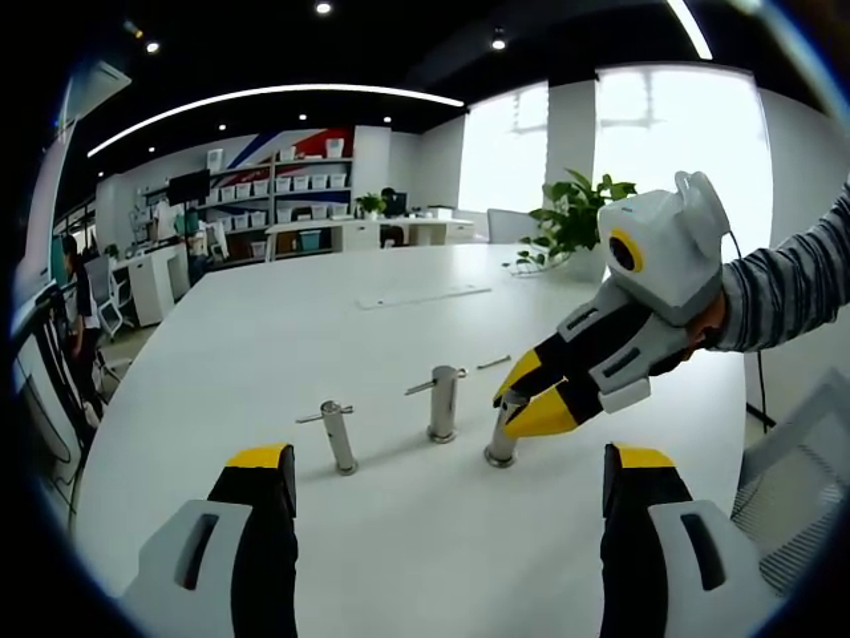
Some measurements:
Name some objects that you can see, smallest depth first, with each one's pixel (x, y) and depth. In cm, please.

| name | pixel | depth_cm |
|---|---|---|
| green potted plant | [567, 223] | 76.4 |
| white desk | [347, 234] | 263.8 |
| green potted plant | [371, 204] | 303.1 |
| white storage bin | [227, 194] | 339.3 |
| white storage bin | [243, 190] | 353.1 |
| white storage bin | [260, 186] | 365.4 |
| white storage bin | [239, 222] | 367.4 |
| white storage bin | [282, 184] | 381.1 |
| white storage bin | [258, 219] | 383.5 |
| white storage bin | [334, 146] | 406.3 |
| white storage bin | [318, 181] | 408.5 |
| white storage bin | [338, 181] | 429.1 |
| white storage bin | [319, 212] | 433.4 |
| white storage bin | [339, 210] | 450.8 |

